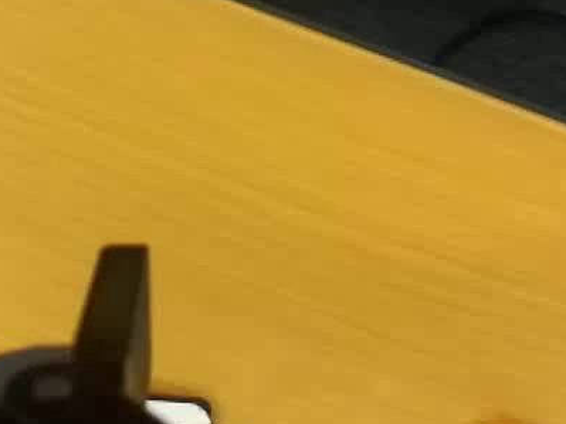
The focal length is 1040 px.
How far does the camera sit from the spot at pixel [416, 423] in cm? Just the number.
43.6
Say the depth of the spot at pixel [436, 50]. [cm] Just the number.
131.7
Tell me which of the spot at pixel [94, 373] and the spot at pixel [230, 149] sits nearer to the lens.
spot at pixel [94, 373]
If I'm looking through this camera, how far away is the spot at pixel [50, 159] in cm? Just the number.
41.6
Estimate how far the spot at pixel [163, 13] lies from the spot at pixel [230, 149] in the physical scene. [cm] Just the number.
5.9
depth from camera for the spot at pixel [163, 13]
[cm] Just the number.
39.5
